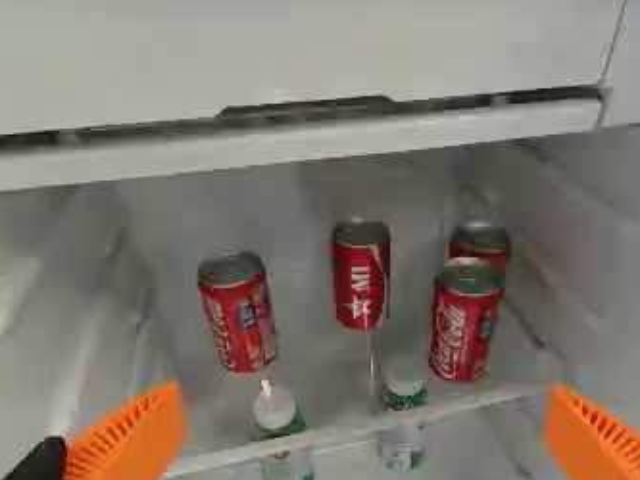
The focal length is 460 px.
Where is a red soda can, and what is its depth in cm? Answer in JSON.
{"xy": [358, 242], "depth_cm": 42.0}
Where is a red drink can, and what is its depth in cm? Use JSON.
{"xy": [477, 239], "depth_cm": 42.5}
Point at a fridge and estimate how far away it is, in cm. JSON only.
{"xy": [68, 56], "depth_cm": 17.7}
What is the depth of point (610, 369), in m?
0.362
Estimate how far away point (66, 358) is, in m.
0.312
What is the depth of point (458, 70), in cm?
22.6
